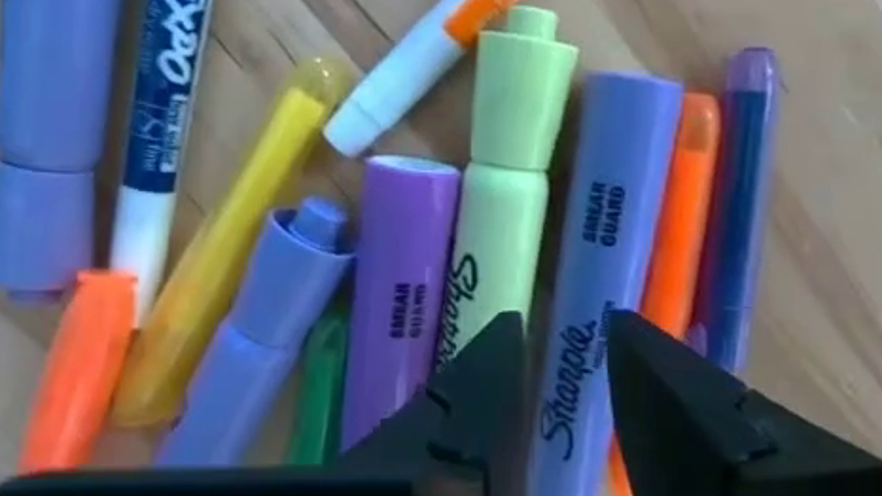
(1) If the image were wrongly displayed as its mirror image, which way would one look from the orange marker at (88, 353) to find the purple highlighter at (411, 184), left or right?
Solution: left
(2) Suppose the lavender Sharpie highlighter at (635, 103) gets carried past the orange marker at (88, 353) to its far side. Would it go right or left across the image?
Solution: left
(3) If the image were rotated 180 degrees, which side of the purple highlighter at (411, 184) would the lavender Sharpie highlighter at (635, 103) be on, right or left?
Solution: left
